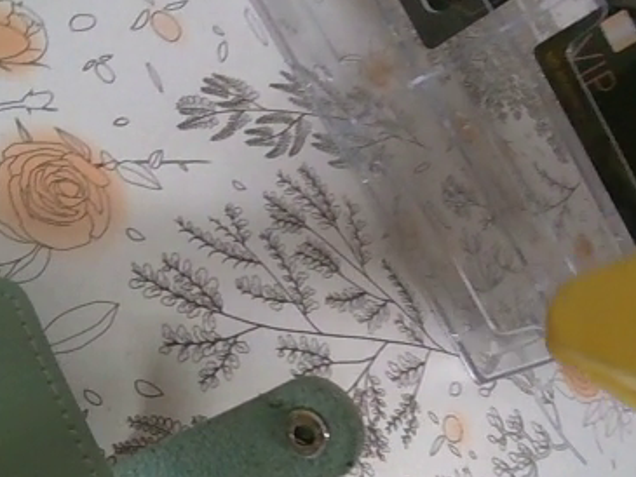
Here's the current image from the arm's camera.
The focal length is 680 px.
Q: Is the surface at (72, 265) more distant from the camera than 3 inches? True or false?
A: true
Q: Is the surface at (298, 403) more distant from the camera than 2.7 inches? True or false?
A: true
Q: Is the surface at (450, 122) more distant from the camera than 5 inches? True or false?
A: true
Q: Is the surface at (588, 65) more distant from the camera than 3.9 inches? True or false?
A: true
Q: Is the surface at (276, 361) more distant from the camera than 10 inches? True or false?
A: false
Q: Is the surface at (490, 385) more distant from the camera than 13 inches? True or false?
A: false
